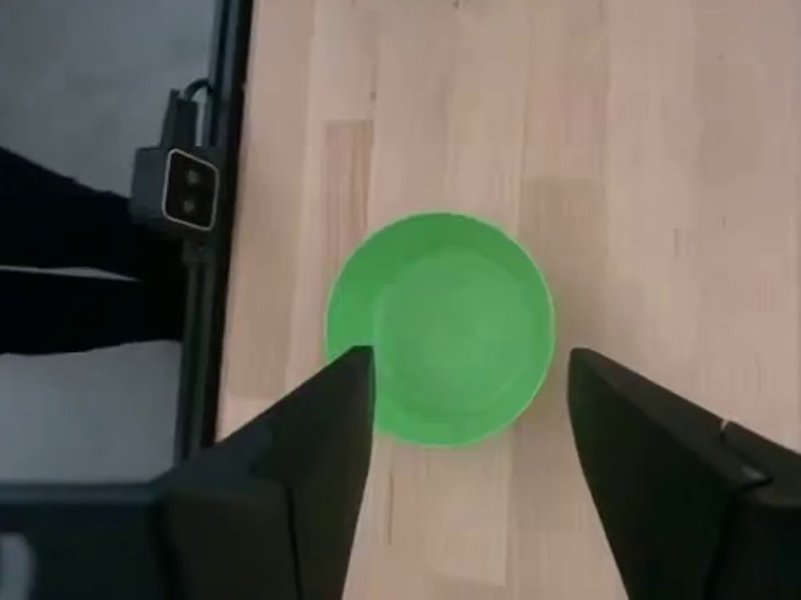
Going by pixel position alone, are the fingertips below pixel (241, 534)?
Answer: No.
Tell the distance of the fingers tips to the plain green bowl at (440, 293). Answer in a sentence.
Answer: The plain green bowl at (440, 293) is 219 mm away.
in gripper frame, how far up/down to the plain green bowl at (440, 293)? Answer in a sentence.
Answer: The up/down offset of the plain green bowl at (440, 293) from the tool axis, in the end effector's frame, is 60 mm down.
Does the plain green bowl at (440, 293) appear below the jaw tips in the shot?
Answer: No.
